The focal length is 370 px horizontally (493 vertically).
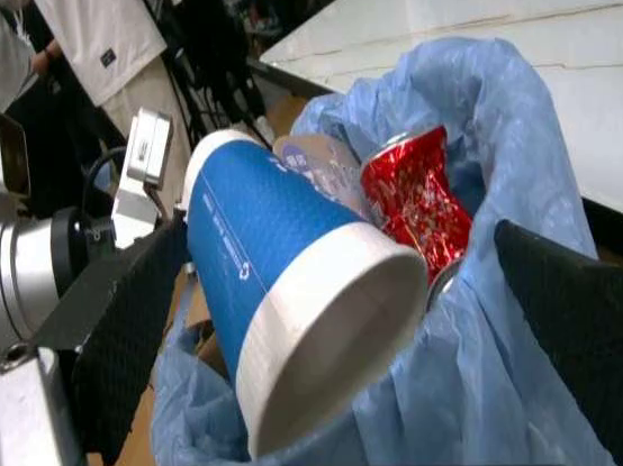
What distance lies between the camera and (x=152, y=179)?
26.3 centimetres

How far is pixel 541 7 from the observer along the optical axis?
1.284 feet

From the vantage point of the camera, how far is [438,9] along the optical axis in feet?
1.70

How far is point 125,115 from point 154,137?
97.5 cm

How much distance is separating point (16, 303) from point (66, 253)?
0.118ft

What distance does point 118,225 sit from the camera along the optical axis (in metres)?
0.25

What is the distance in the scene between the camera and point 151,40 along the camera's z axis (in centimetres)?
104.7

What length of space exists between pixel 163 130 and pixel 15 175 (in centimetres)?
10.0

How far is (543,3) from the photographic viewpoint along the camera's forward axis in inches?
15.50

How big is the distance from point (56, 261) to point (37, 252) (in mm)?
13

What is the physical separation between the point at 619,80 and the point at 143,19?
109.7 cm

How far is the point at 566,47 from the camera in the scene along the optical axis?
0.32m

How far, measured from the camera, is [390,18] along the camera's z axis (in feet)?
1.92

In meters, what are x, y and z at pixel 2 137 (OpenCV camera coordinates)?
(-0.204, -0.047, 0.234)

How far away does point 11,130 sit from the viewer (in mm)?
245

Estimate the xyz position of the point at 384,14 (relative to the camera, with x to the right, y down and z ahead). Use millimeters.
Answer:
(122, -278, 617)

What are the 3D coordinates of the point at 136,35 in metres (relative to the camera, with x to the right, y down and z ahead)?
(-0.503, -0.426, 1.026)

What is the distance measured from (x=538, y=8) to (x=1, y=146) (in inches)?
19.42
